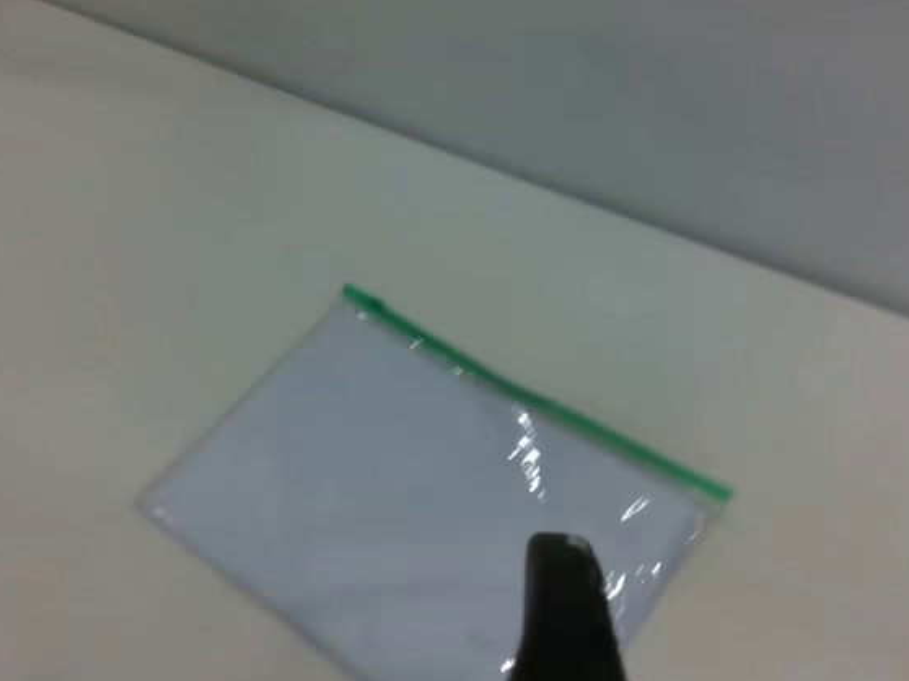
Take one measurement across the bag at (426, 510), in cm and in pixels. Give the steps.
Real size ≈ 22.6 cm
Opposite edges: (327, 654), (513, 386)
Size in pixels = √((513 - 327)² + (654 - 386)²) = 326 px
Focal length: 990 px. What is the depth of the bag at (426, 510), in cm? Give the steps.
Depth = focal length · real size / size in pixels = 990 · 22.6 / 326 = 68.6 cm
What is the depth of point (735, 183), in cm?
73.9
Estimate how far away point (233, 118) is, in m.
0.89
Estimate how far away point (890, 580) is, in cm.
61.8
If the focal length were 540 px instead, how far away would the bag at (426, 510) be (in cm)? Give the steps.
Depth = focal length · real size / size in pixels = 540 · 22.6 / 326 = 37.4 cm
